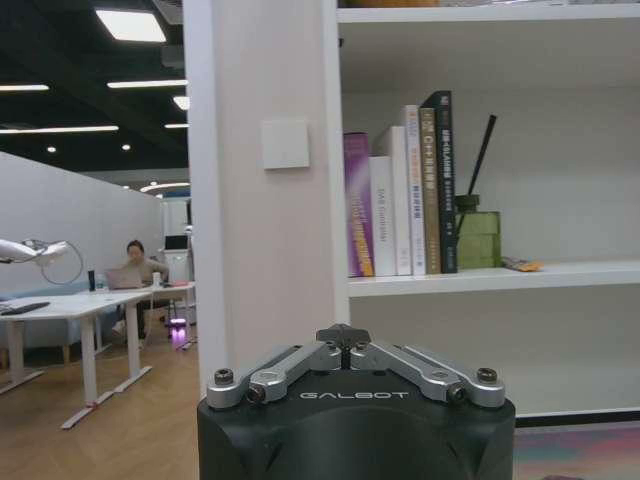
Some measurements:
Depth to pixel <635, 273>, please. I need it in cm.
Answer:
Pixel <635, 273> sits about 50.6cm away.
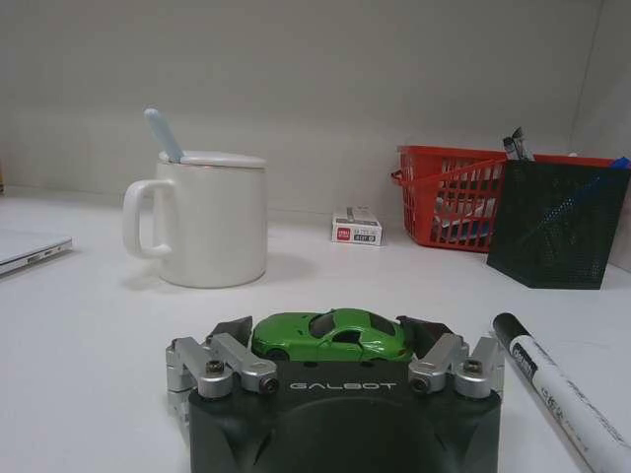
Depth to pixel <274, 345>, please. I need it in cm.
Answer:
Pixel <274, 345> sits about 17.9cm away.
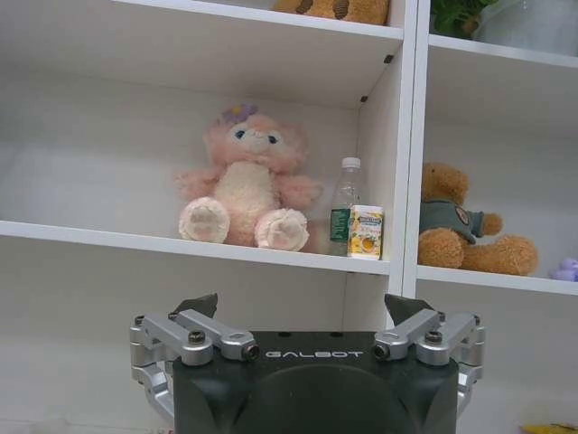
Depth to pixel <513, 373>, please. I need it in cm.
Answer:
Pixel <513, 373> sits about 70.8cm away.
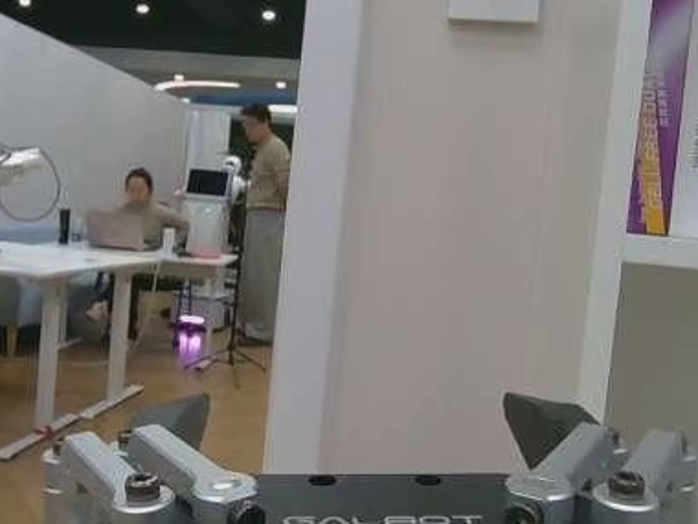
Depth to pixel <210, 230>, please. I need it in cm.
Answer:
Pixel <210, 230> sits about 491.1cm away.
